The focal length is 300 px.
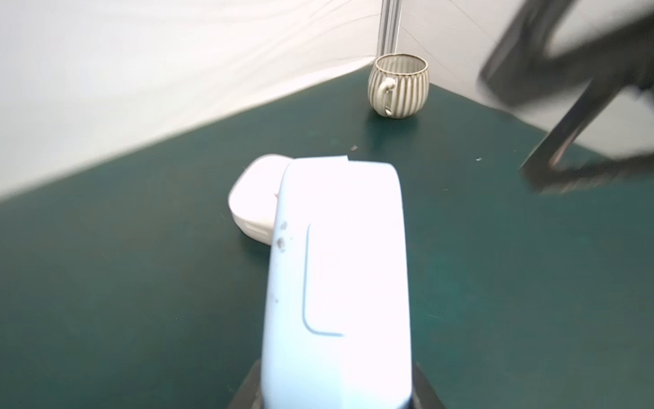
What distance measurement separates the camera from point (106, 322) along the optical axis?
267 millimetres

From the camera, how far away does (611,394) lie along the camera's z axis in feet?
0.712

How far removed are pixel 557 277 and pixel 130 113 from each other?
1.875 ft

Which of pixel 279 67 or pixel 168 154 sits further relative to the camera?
pixel 279 67

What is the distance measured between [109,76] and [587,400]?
0.606 metres

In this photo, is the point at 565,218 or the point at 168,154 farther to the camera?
the point at 168,154

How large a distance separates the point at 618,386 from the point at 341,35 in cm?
64.5

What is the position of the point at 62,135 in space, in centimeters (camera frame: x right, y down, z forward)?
(-35.0, -8.5, 40.8)

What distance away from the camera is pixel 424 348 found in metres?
0.244

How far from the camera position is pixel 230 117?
1.737 feet

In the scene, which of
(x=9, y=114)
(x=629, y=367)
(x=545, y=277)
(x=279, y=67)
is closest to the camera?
(x=629, y=367)

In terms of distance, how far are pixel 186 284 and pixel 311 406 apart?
0.842 feet

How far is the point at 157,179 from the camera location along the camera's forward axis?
40.9 cm

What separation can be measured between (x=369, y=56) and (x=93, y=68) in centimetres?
53.0

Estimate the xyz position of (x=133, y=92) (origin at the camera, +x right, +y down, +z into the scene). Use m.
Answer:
(-0.278, -0.149, 0.442)

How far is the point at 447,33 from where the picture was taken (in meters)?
0.595

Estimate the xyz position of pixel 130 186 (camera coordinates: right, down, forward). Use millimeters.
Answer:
(-257, -21, 400)

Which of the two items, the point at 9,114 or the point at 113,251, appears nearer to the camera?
the point at 113,251

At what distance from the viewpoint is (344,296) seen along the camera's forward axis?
79 mm

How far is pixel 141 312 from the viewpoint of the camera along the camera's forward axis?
272mm

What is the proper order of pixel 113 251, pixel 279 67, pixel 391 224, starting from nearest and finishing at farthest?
pixel 391 224
pixel 113 251
pixel 279 67

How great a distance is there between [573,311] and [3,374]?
18.82 inches

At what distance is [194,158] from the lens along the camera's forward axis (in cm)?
44.2
